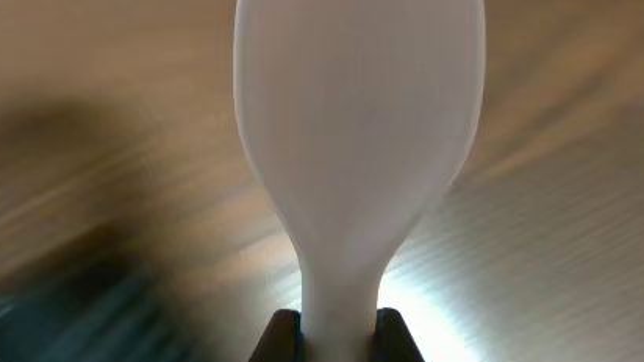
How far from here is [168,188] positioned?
263 millimetres

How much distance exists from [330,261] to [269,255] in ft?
0.587

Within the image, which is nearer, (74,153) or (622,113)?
(622,113)

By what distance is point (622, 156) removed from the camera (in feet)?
0.762

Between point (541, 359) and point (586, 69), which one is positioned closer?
point (586, 69)

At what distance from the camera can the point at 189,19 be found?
9.54 inches

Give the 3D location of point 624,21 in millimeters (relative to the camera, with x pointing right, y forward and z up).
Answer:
(135, 219, 72)

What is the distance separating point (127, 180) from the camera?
0.264 meters

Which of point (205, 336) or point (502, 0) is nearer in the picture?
point (502, 0)

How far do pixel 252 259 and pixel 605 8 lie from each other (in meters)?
0.206

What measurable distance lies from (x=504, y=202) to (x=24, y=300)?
0.263 m

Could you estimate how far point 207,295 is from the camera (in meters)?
0.273

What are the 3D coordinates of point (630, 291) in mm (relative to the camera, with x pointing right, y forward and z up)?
(152, 246, -54)

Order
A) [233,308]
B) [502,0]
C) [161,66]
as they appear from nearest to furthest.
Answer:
[502,0]
[161,66]
[233,308]

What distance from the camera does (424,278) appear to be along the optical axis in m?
0.257

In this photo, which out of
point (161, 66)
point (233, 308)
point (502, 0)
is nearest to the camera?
point (502, 0)

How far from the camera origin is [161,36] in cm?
24.6

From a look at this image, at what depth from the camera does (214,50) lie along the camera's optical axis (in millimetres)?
244

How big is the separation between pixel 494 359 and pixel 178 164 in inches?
7.51

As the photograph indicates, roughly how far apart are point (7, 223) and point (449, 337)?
244 mm

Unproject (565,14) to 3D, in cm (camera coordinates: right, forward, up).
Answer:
(10.9, 22.2, 7.5)

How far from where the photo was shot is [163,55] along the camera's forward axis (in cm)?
24.8

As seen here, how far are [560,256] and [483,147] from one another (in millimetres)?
67
